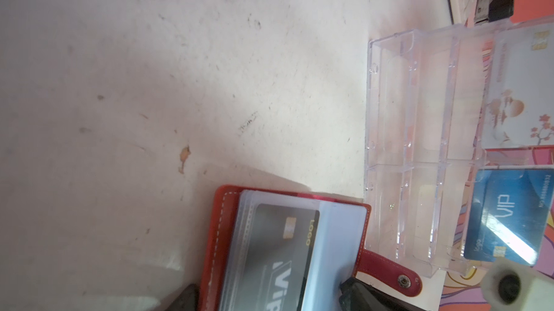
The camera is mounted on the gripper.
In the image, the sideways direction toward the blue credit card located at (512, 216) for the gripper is right.
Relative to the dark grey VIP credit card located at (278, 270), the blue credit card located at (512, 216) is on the right in the image.
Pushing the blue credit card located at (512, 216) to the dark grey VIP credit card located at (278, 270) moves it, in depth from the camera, closer
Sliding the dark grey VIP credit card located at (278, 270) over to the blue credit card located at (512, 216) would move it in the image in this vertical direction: up.
